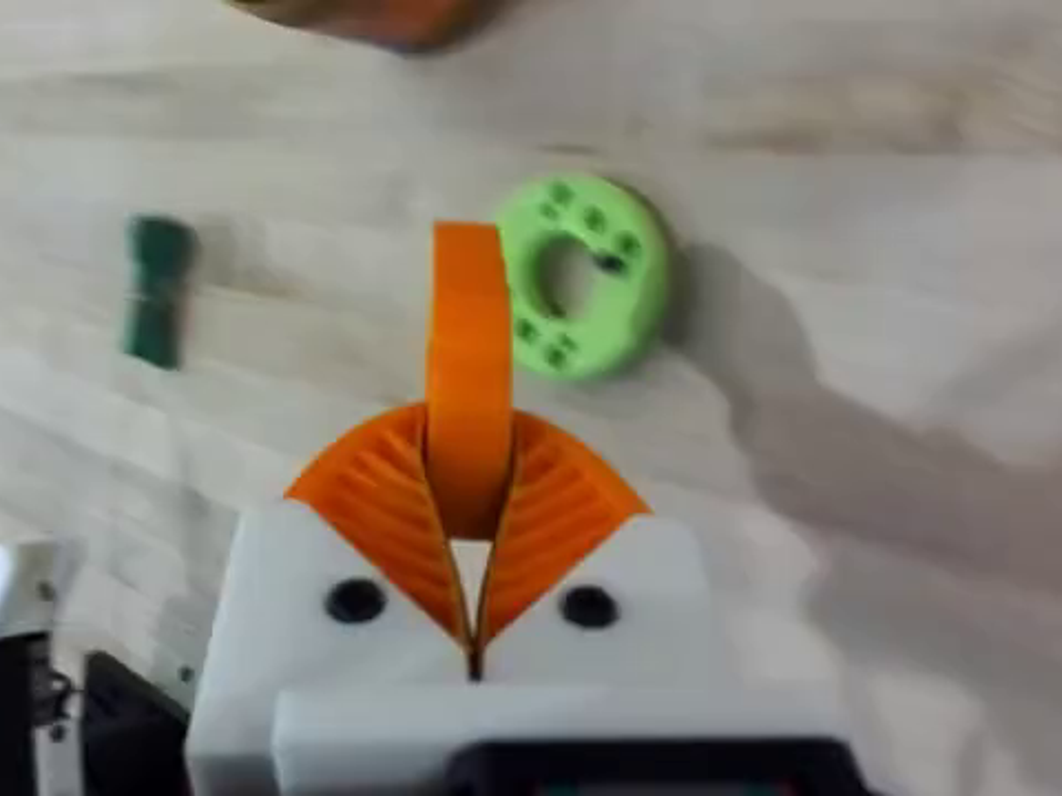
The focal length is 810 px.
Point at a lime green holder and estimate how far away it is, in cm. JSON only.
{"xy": [571, 206], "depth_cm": 35.0}
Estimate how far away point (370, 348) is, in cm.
44.7
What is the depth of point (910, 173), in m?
0.29
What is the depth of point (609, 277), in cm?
34.0
